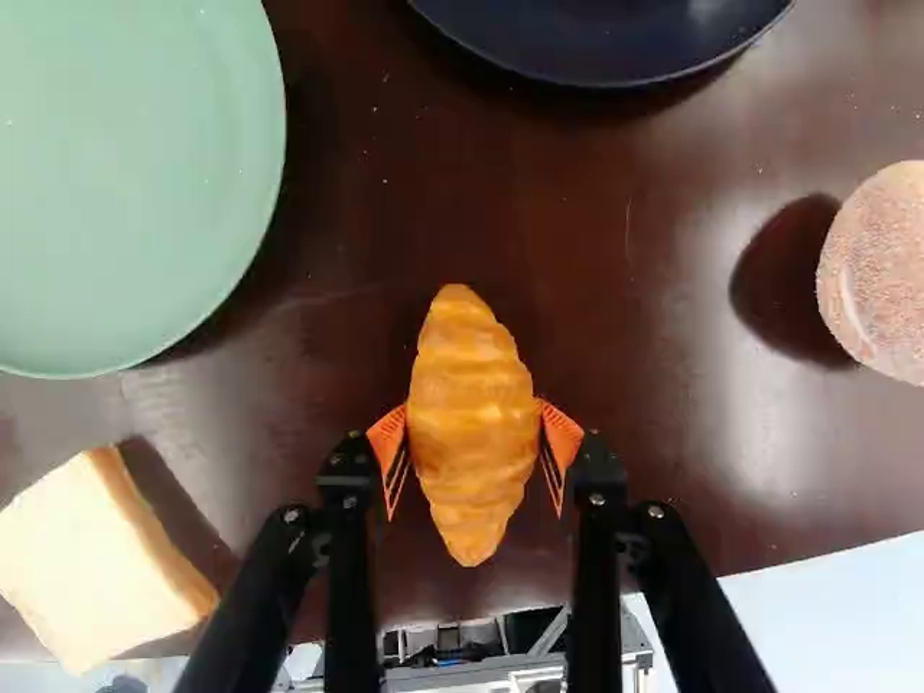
Prompt: Any idea how wide the bread near 472,410 is?
Response: I'd estimate 59 millimetres.

Prompt: The length of the bread near 472,410 is what?
Response: Looks like 136 millimetres.

Prompt: Camera-to-green plate near 142,107 range?
Response: The green plate near 142,107 sits about 163 millimetres away.

